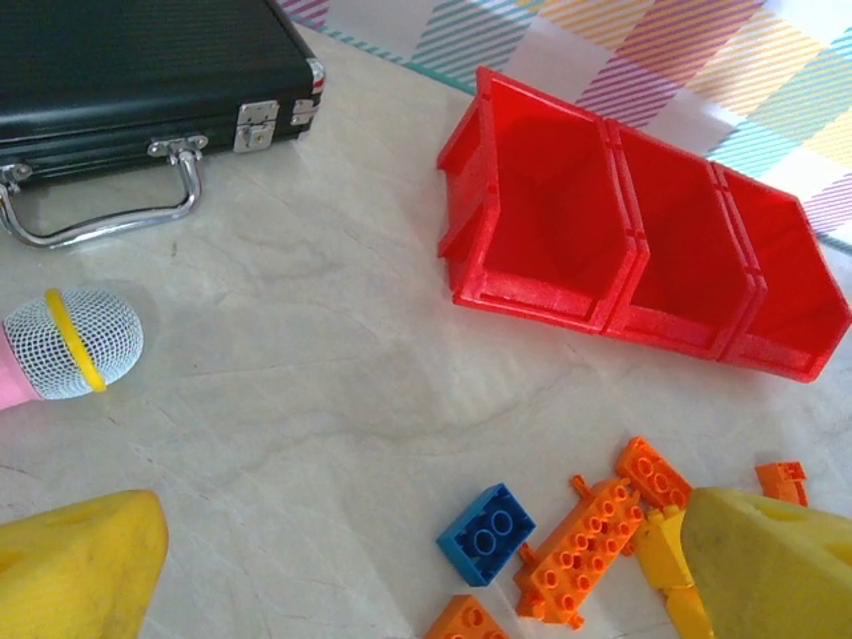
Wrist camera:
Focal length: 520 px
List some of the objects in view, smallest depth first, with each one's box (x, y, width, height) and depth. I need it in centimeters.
- pink toy microphone: [0, 288, 144, 121]; 22.4 cm
- black briefcase: [0, 0, 325, 248]; 26.4 cm
- orange toy brick: [514, 475, 129, 155]; 29.3 cm
- blue toy brick: [437, 483, 98, 103]; 29.3 cm
- yellow toy brick: [632, 506, 62, 86]; 33.0 cm
- orange toy brick: [615, 437, 77, 73]; 37.3 cm
- orange toy brick: [755, 461, 53, 46]; 41.1 cm
- red plastic storage bin: [604, 121, 161, 237]; 43.9 cm
- red plastic storage bin: [438, 69, 210, 264]; 45.0 cm
- red plastic storage bin: [716, 165, 136, 217]; 47.0 cm
- colorful striped cloth: [278, 0, 574, 250]; 52.4 cm

